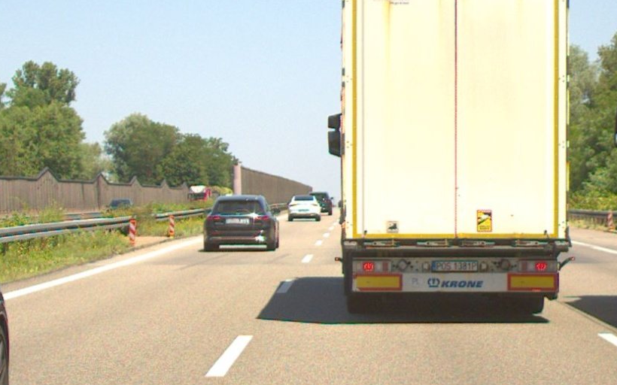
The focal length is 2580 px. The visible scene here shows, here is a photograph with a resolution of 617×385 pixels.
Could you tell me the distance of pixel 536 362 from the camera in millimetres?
22563

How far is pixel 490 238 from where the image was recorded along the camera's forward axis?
91.7 feet

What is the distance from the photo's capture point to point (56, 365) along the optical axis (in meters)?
22.2

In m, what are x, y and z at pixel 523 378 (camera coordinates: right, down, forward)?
(1.71, 1.47, 20.50)

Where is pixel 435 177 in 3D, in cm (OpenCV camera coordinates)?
(137, -16, 2790)

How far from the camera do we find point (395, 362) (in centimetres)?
2267

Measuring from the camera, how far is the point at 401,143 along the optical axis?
2792cm

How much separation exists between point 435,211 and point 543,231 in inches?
47.7

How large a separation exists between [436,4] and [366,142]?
1.67 m

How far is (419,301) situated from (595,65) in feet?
14.2

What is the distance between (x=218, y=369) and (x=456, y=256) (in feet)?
28.3

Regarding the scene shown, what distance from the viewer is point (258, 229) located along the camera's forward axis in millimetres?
65031

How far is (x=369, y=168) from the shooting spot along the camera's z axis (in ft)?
90.9

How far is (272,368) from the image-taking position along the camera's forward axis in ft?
70.8

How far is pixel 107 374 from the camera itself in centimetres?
2132

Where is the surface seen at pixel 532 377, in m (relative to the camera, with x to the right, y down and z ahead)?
(1.80, 1.48, 20.74)

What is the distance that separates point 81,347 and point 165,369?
3560 mm
